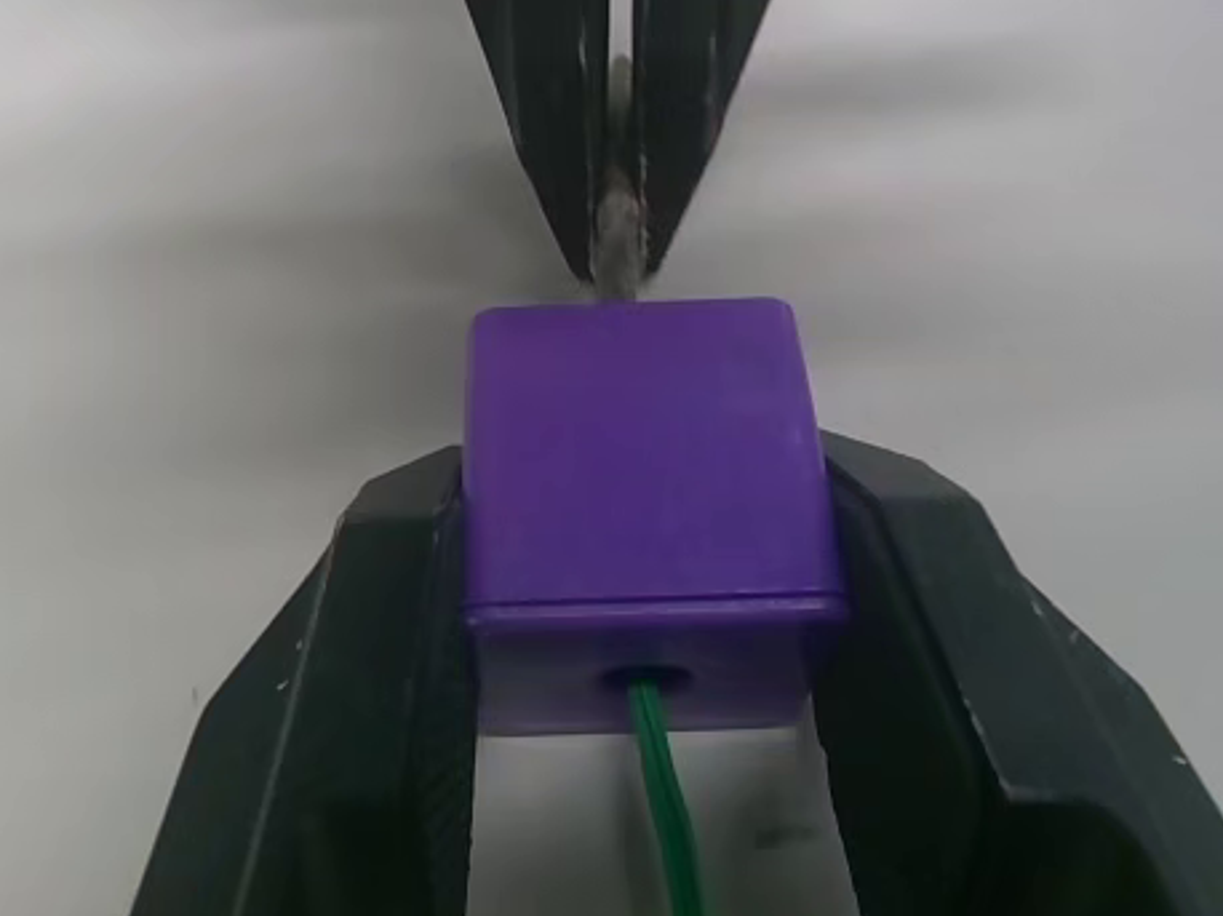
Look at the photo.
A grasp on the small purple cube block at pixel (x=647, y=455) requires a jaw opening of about 2.7cm.
